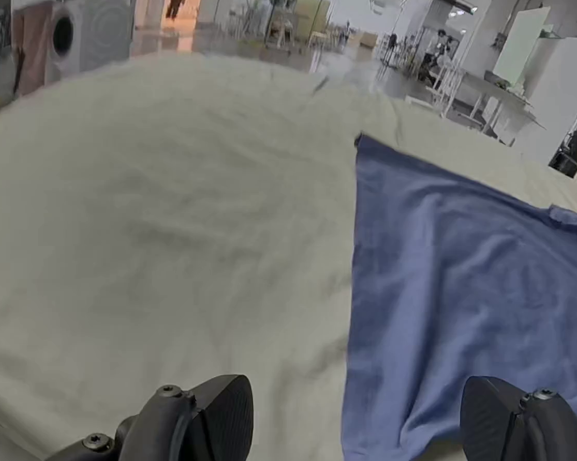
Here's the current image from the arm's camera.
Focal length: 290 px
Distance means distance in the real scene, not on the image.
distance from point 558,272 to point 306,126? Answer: Approximately 0.491 m
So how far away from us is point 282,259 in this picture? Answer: Approximately 0.252 m
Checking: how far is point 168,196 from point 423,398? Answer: Approximately 0.289 m
